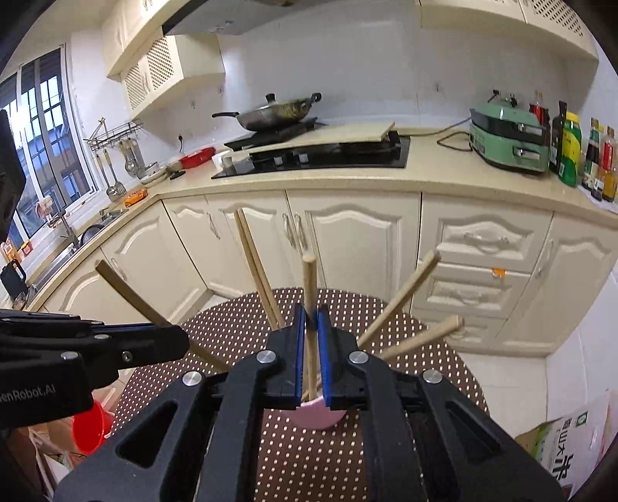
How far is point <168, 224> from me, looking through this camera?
Somewhere near 1.117 metres.

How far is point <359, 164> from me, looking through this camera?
Somewhere near 0.633 metres.

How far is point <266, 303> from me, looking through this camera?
Somewhere near 0.213 metres.

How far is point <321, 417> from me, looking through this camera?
Somewhere near 0.190 metres.

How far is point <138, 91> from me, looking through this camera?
Somewhere near 0.959 metres.

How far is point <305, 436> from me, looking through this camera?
Somewhere near 0.213 metres.

